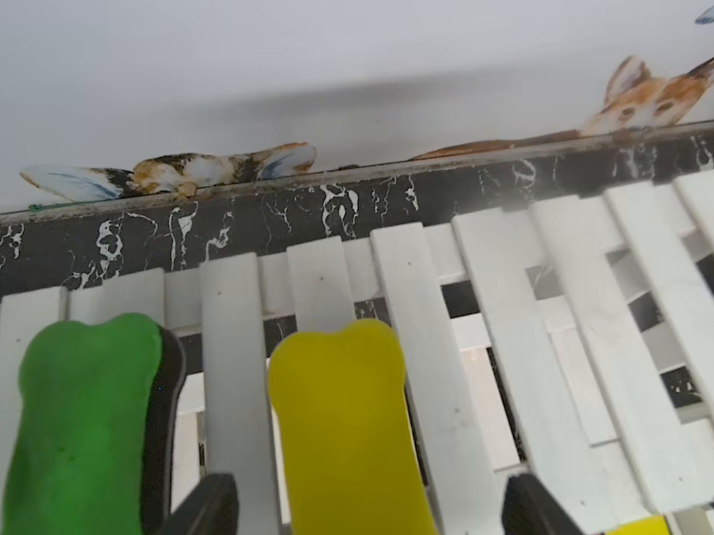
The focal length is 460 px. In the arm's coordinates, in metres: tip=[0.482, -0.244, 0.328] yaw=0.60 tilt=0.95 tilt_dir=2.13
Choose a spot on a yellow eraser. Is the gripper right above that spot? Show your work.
Yellow eraser: pixel (357, 443)
Where the gripper would land: (371, 498)
Offset right in the picture ≈ -0.003 m
Offset up in the picture ≈ 0.012 m
Picture right, in the arm's axes = (cos(yaw), sin(yaw)) = (cos(0.60), sin(0.60)) = (0.825, 0.565)
Picture up, in the arm's axes = (-sin(yaw), cos(yaw)) = (-0.565, 0.825)
Move = offset right × picture right + offset up × picture up = -0.003 × (0.825, 0.565) + 0.012 × (-0.565, 0.825) = (-0.009, 0.008) m
Goal = tip + move = (0.482, -0.244) + (-0.009, 0.008) = (0.473, -0.236) m
Length of the move = √((-0.009)² + 0.008²) = 0.012 m
Lined up (within 0.02 m)? 0.012 < 0.02, so yes
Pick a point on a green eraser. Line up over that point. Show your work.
Green eraser: pixel (73, 477)
Where the gripper would land: (371, 498)
Offset right in the picture ≈ -0.071 m
Offset up in the picture ≈ 0.005 m
Picture right, in the arm's axes = (cos(yaw), sin(yaw)) = (cos(0.60), sin(0.60)) = (0.825, 0.565)
Picture up, in the arm's axes = (-sin(yaw), cos(yaw)) = (-0.565, 0.825)
Move = offset right × picture right + offset up × picture up = -0.071 × (0.825, 0.565) + 0.005 × (-0.565, 0.825) = (-0.061, -0.036) m
Goal = tip + move = (0.482, -0.244) + (-0.061, -0.036) = (0.421, -0.280) m
Length of the move = √((-0.061)² + (-0.036)²) = 0.071 m
Lined up to begin with (within 0.02 m)? 0.071 ≥ 0.02, so no
